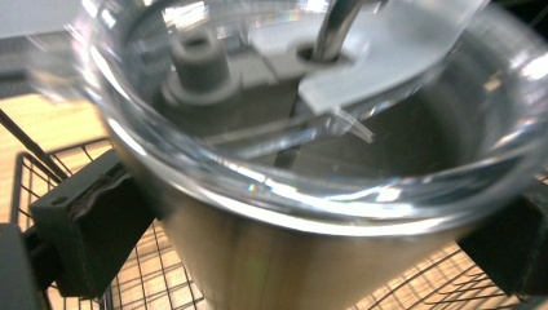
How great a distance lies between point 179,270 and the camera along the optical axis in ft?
0.589

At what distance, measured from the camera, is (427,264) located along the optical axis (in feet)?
0.640

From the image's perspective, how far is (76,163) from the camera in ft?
0.740

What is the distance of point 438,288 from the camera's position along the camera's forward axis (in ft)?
0.605

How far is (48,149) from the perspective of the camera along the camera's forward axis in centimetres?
23.3

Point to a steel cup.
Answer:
[259, 252]

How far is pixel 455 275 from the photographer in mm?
191

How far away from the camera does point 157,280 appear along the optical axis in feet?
0.573

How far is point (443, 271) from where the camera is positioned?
19.2 cm

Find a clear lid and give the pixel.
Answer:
(310, 129)
